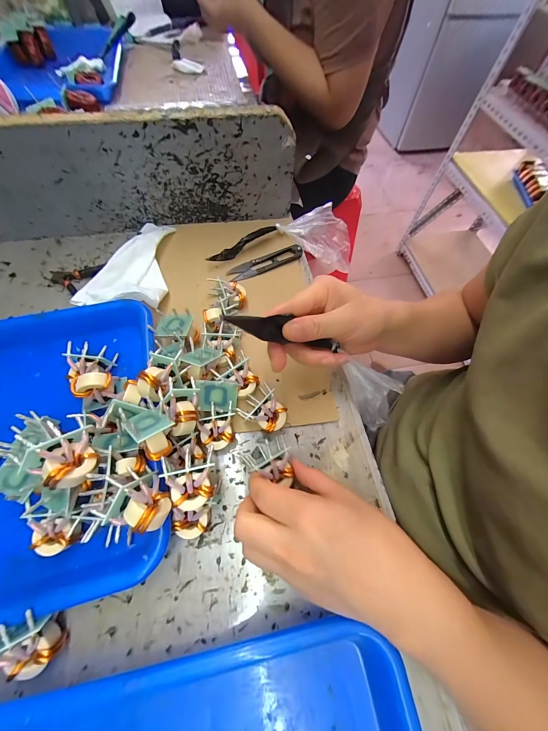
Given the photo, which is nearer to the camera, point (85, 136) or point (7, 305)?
point (85, 136)

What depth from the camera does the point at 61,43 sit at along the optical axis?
60.2 cm

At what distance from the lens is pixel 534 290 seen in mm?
196

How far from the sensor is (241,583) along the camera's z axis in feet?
0.673

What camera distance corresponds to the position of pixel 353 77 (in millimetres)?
516

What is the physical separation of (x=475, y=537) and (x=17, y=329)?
1.576ft

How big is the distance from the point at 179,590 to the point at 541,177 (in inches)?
54.57

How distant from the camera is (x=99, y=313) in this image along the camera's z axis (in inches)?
11.05

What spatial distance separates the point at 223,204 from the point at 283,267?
0.124m

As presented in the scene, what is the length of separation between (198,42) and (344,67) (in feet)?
1.406

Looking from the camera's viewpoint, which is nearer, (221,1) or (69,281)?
(69,281)

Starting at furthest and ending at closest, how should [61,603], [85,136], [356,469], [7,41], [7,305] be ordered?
[7,41] → [7,305] → [85,136] → [356,469] → [61,603]

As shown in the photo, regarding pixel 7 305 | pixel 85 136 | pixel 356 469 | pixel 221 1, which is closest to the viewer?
pixel 356 469

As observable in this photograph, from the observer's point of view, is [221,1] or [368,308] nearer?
[368,308]

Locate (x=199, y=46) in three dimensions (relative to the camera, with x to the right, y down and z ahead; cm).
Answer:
(-18.2, -78.2, 65.8)

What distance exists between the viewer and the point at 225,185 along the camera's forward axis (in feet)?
1.138

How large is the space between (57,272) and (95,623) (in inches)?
14.12

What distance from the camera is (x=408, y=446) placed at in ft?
1.082

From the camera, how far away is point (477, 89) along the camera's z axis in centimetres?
171.6

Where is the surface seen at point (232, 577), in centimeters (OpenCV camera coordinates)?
(-3.2, 16.3, 20.6)

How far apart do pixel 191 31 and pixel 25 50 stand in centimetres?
36.4

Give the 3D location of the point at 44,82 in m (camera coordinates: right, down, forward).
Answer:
(-0.512, -0.631, 0.598)

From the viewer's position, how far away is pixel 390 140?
1614 millimetres
